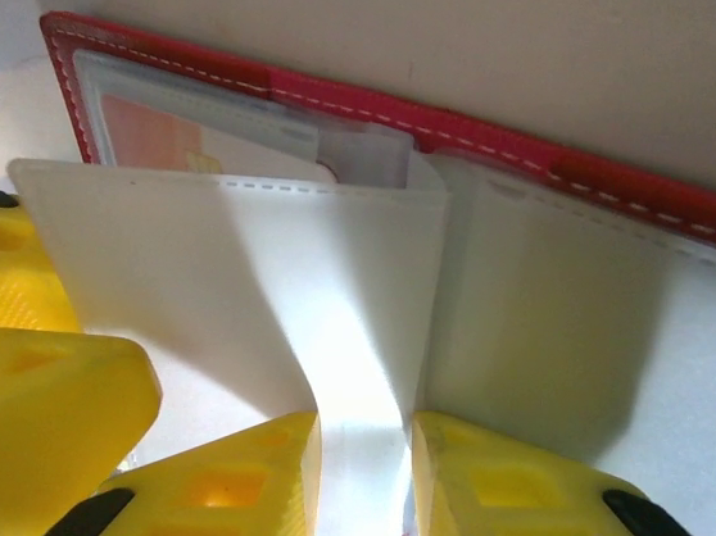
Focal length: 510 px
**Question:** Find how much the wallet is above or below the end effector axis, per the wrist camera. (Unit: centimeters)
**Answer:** up by 3.9

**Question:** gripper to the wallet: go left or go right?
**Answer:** right

